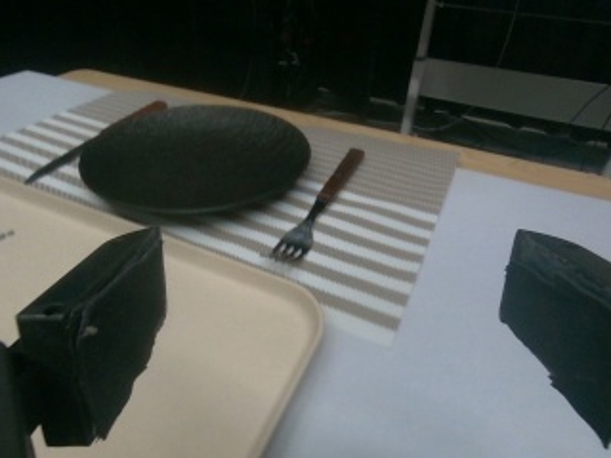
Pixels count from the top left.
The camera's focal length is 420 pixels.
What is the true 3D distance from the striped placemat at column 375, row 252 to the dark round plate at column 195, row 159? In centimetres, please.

19.9

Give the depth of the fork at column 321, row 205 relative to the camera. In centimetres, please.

35.4

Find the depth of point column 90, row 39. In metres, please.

1.301

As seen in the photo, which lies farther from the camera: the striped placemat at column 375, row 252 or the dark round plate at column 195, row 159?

dark round plate

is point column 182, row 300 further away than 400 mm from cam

No.

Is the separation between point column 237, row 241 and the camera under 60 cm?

Yes.

